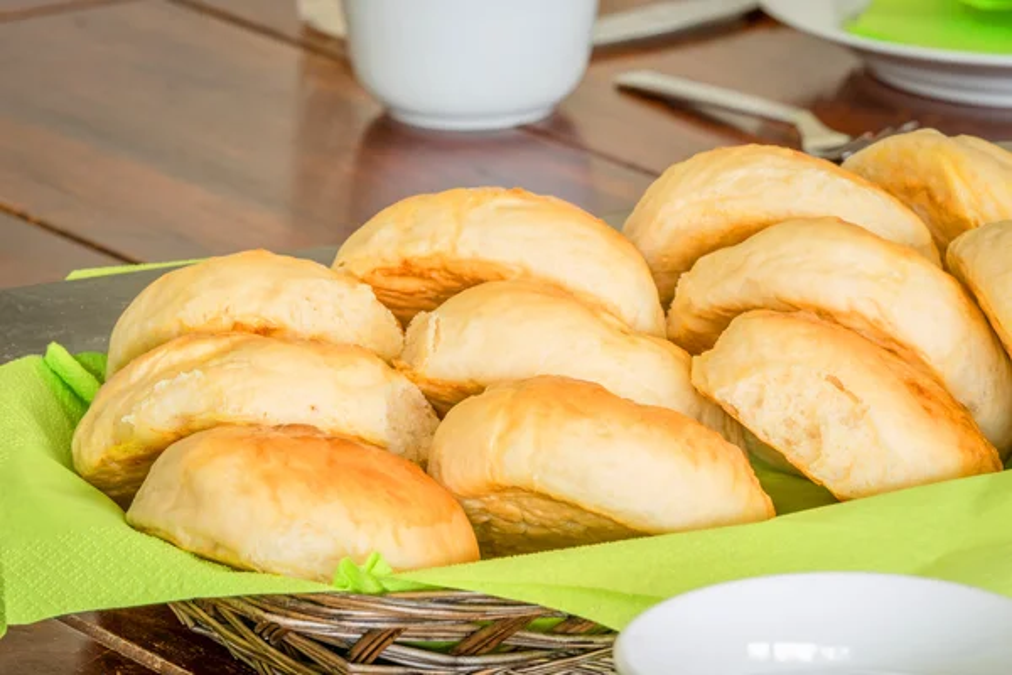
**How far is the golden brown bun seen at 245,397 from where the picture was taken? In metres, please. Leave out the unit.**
0.685

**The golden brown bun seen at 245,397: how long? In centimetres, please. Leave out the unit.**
8.5

